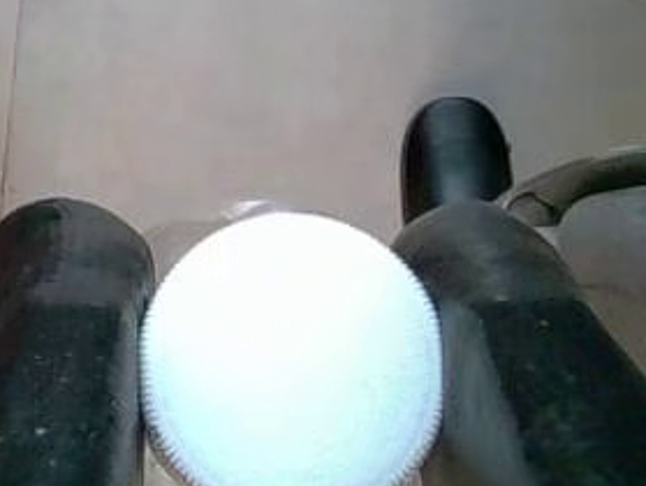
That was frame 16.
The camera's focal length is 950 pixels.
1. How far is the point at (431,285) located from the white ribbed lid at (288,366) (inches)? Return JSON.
{"estimate_in": 0.7}
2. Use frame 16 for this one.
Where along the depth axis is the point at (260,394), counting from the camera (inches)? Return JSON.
{"estimate_in": 3.1}
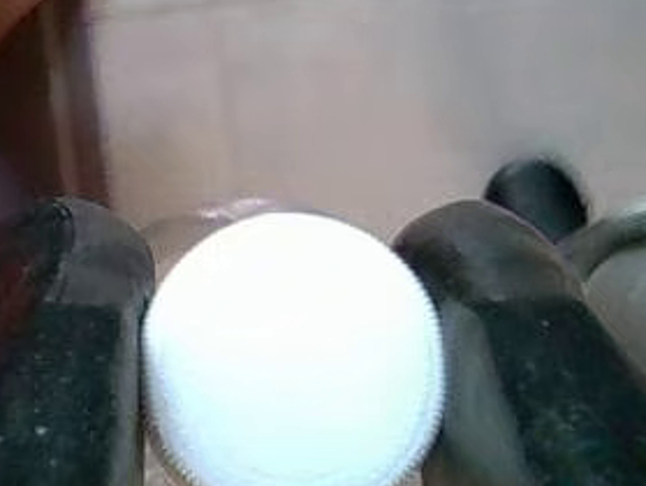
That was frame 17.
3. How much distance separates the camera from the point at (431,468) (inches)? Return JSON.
{"estimate_in": 3.4}
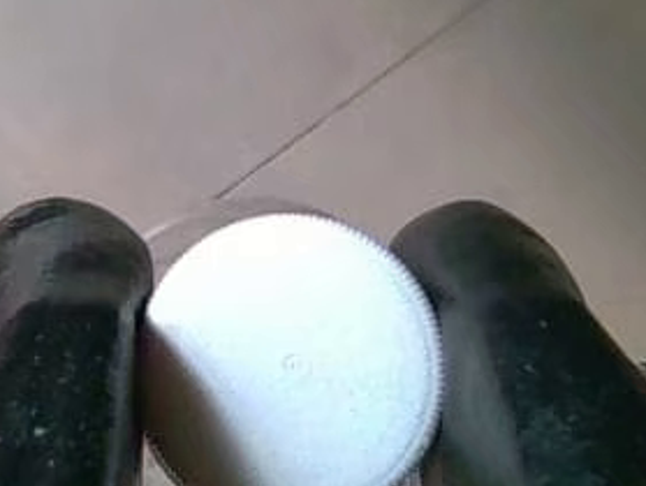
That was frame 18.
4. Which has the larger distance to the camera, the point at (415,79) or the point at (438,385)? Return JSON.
{"estimate": "point at (415,79)"}
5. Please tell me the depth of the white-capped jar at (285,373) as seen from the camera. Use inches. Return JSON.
{"estimate_in": 3.1}
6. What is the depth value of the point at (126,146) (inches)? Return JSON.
{"estimate_in": 25.0}
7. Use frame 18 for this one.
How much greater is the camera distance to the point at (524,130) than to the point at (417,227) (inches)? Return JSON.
{"estimate_in": 21.4}
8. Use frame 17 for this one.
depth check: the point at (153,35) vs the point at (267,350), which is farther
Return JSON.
{"estimate": "point at (153,35)"}
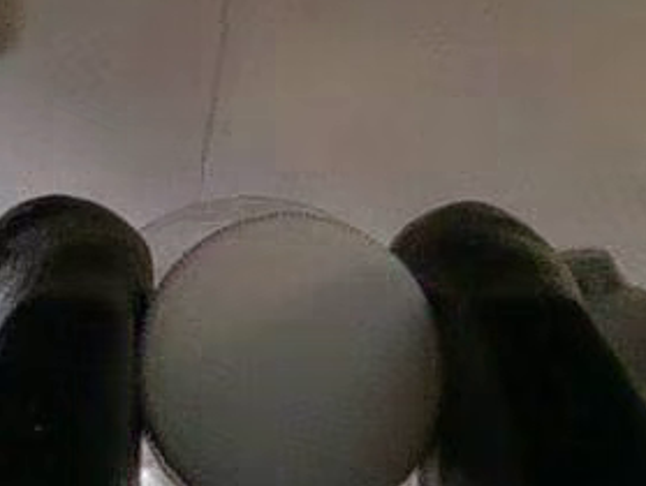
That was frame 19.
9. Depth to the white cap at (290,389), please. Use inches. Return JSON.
{"estimate_in": 3.2}
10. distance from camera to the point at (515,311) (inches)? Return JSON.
{"estimate_in": 3.2}
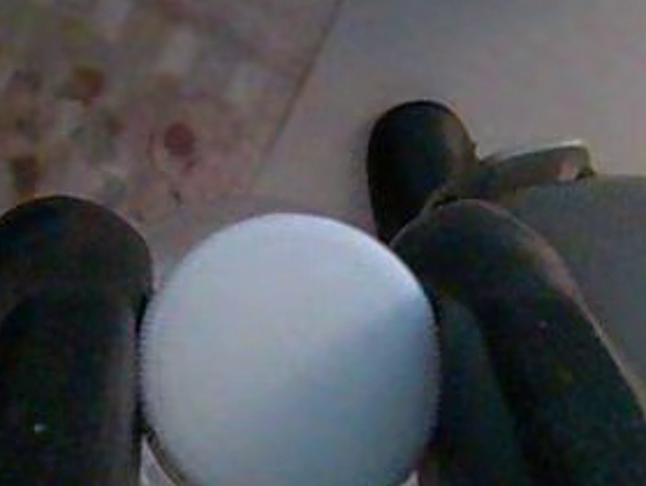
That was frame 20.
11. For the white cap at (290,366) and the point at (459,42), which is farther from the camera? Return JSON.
{"estimate": "point at (459,42)"}
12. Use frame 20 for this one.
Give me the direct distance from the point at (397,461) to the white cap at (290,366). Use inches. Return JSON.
{"estimate_in": 0.5}
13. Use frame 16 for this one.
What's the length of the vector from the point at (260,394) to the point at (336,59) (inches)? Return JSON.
{"estimate_in": 22.3}
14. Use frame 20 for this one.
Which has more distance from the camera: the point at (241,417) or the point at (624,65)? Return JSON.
{"estimate": "point at (624,65)"}
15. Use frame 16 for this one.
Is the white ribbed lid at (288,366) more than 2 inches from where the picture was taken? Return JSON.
{"estimate": true}
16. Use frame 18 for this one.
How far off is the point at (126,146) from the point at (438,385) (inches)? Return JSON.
{"estimate_in": 22.8}
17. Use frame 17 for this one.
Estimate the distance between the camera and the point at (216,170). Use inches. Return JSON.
{"estimate_in": 25.2}
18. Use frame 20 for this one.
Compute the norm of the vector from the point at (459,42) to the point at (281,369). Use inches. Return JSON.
{"estimate_in": 22.3}
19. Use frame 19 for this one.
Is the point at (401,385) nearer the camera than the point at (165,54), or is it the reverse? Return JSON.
{"estimate": "point at (401,385)"}
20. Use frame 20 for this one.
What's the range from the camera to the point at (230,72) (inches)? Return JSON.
{"estimate_in": 24.6}
